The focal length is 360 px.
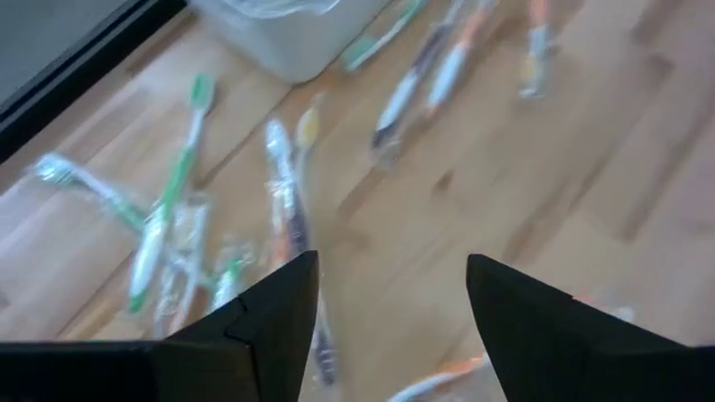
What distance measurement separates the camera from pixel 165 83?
296mm

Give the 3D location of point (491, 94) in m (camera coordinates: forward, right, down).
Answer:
(0.284, 0.103, -0.087)

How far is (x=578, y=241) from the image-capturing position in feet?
0.821

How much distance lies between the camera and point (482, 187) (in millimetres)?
264

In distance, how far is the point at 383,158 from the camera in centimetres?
27.2

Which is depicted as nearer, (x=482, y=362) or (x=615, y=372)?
(x=615, y=372)

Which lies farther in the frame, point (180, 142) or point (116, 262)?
point (180, 142)

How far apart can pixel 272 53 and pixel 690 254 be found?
0.323 metres

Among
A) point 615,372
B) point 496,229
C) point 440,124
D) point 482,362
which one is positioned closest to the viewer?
point 615,372

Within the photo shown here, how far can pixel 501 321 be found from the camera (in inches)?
3.37

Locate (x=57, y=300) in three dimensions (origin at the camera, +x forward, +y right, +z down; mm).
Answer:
(249, -211, 67)

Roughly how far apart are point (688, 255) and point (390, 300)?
207 millimetres

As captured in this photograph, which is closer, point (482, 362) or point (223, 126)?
point (482, 362)

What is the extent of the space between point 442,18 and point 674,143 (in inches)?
7.96

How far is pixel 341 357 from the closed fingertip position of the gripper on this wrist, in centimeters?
15.0

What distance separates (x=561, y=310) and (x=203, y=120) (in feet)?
0.931

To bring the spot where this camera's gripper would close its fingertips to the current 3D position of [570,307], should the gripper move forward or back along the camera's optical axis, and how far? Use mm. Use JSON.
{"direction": "back", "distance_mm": 39}

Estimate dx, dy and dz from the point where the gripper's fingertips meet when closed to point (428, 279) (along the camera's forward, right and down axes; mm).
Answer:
(136, 36, 32)

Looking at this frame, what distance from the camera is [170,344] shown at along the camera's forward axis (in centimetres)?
3.8

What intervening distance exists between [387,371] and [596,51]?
0.297m

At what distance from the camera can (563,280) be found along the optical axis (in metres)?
0.243

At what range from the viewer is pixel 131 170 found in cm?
27.5

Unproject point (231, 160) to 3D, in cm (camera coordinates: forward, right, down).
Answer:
(27.5, -9.8, -3.3)

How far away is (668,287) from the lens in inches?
9.43

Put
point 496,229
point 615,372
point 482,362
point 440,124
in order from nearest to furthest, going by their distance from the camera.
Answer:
1. point 615,372
2. point 482,362
3. point 496,229
4. point 440,124

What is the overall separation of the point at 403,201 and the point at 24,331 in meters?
0.276

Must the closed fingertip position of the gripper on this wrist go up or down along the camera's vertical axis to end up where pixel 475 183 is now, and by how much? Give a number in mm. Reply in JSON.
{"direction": "up", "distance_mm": 34}
